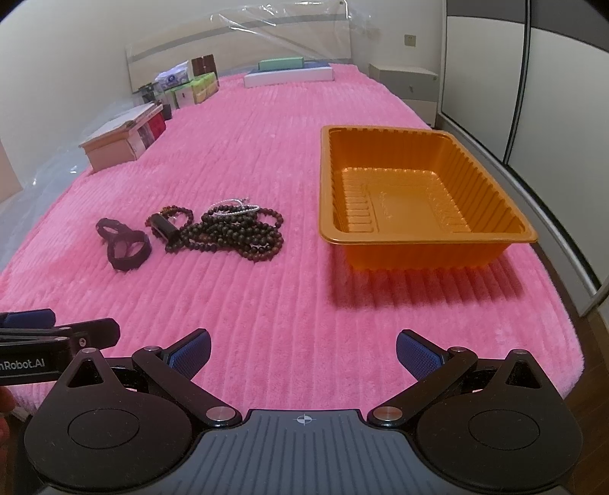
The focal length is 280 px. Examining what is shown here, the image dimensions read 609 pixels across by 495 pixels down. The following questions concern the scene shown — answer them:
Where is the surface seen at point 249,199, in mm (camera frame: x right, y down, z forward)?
(-77, -89, 389)

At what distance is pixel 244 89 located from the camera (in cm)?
96.7

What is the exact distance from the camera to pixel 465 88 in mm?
1362

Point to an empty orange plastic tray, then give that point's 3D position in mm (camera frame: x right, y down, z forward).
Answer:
(400,236), at (75, -21, 216)

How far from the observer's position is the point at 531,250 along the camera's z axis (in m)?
0.267

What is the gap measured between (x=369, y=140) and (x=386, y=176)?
0.192 ft

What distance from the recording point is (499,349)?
0.645 feet

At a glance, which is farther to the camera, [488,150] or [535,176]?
[488,150]

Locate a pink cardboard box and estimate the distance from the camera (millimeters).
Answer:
[122, 143], 553 millimeters

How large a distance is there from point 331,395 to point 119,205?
476mm

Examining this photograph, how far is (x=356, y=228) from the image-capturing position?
1.048 ft

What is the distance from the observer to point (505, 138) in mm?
1140

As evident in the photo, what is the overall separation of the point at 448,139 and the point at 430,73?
158.1 centimetres

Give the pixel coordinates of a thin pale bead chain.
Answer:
(236, 208)

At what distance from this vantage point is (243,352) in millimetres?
225

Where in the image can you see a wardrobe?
(533,95)

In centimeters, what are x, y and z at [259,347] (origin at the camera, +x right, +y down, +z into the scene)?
(-3.8, 6.9, 22.8)

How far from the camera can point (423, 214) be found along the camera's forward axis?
329 mm

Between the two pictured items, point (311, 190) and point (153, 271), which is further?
point (311, 190)

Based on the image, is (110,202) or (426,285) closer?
(426,285)

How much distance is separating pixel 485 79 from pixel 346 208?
1.604 meters
